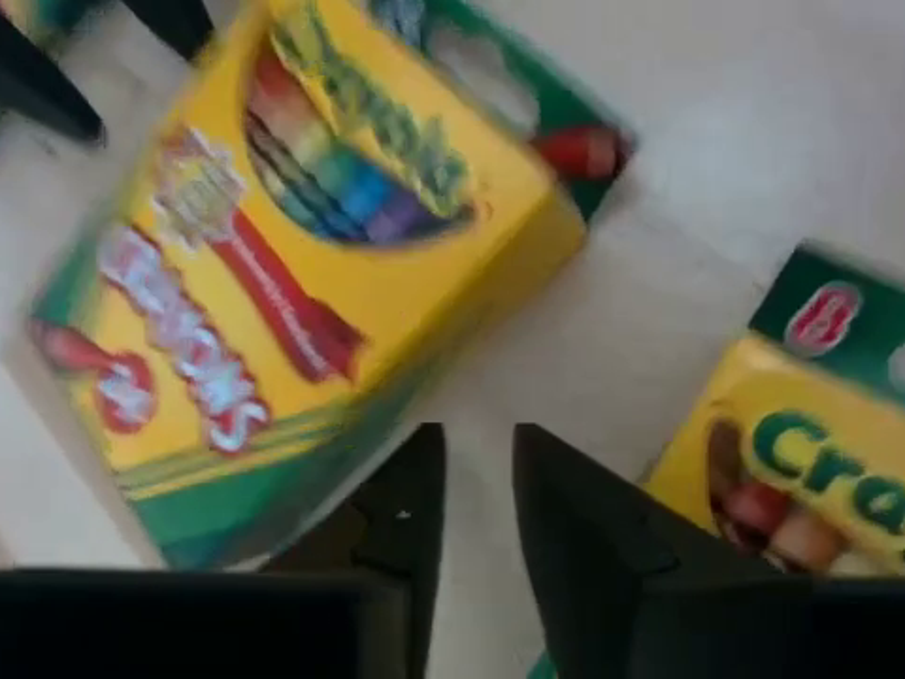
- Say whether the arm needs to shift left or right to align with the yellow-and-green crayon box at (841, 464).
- Right
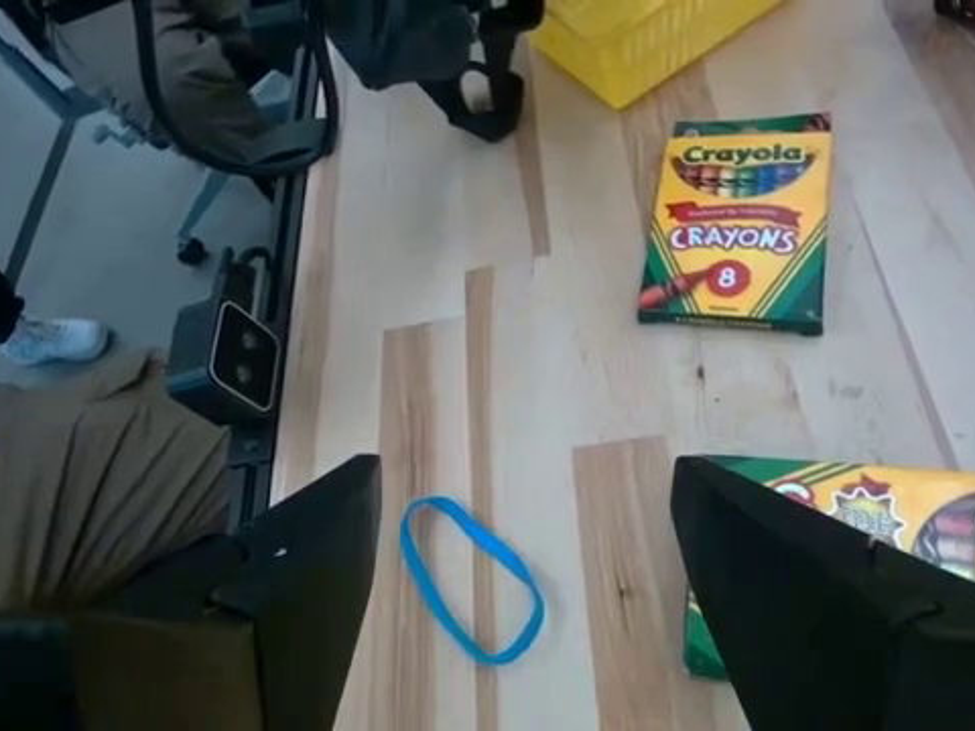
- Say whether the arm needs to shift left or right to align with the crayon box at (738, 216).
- Right
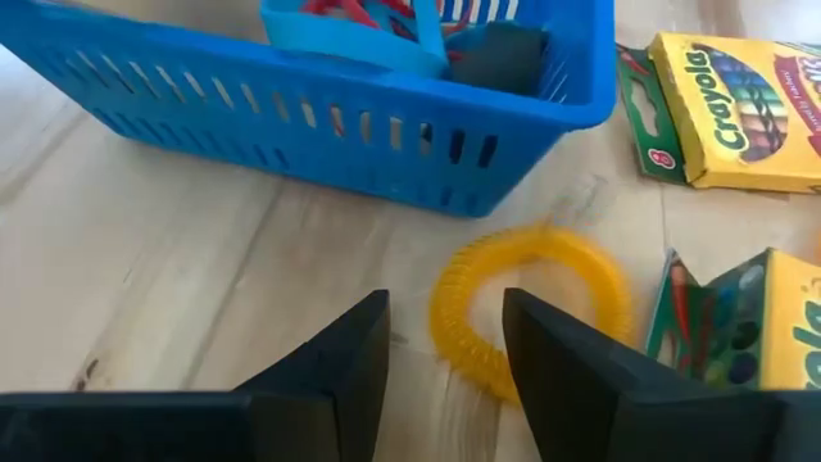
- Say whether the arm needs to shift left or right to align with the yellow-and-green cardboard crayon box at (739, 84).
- Right
